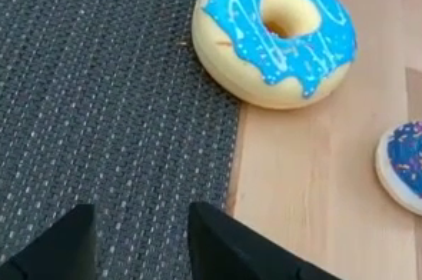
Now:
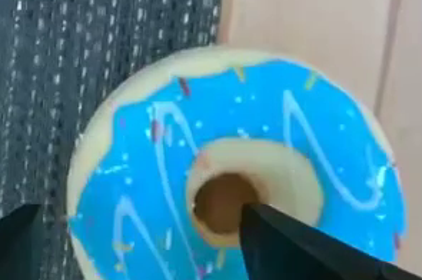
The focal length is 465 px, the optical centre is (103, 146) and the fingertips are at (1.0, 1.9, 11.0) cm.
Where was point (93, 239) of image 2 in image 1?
[217, 9]
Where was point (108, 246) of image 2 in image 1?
[225, 11]
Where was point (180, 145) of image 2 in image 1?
out of view
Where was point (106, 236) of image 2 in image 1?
[225, 7]
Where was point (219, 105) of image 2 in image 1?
out of view
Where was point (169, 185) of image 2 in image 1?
out of view
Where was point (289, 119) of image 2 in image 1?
out of view
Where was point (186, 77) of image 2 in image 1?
out of view
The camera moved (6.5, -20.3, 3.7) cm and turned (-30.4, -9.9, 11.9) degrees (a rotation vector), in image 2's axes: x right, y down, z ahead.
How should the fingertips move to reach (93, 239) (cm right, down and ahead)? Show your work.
Same point in image 1: (217, 9)
Lens distortion: small
With the camera's turn undone = (217, 9) rotated by (30.4, 9.9, -11.9) degrees = (299, -425)
Disparity in y = -425 - 239 = -664 px
Pixels from centre = -425 - 146 = -571 px
Depth = (focal length * move down - pixels from centre * move ahead) / disparity = (465 * (-20.3) - (-571) * 3.7) / (-664) = (-9439.5 - (-2112.7)) / (-664) = -7326.8 / (-664) = 11.0 cm
Right of the camera = (x - centre x) * depth / focal length = (93 - 103) * 11.0 / 465 = -0.2 cm
Down from the camera = (y - centre y) * depth / focal length = (239 - 146) * 11.0 / 465 = 2.2 cm
From the fingertips = (right, down, depth) - fingertips = (-0.2, 2.2, 11.0) - (1.0, 1.9, 11.0) = (-1.2, 0.3, 0.0) cm
Would the fingertips close on that exact spot? yes
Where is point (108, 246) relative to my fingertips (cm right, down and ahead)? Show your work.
Same point in image 1: (225, 11)
Lens distortion: small
With the camera's turn undone = (225, 11) rotated by (30.4, 9.9, -11.9) degrees = (312, -425)
Disparity in y = -425 - 246 = -671 px
Pixels from centre = -425 - 146 = -571 px
Depth = (focal length * move down - pixels from centre * move ahead) / disparity = (465 * (-20.3) - (-571) * 3.7) / (-671) = (-9439.5 - (-2112.7)) / (-671) = -7326.8 / (-671) = 10.9 cm
Right of the camera = (x - centre x) * depth / focal length = (108 - 103) * 10.9 / 465 = 0.1 cm
Down from the camera = (y - centre y) * depth / focal length = (246 - 146) * 10.9 / 465 = 2.3 cm
From the fingertips = (right, down, depth) - fingertips = (0.1, 2.3, 10.9) - (1.0, 1.9, 11.0) = (-0.9, 0.4, -0.1) cm
Would the fingertips close on that exact spot? yes
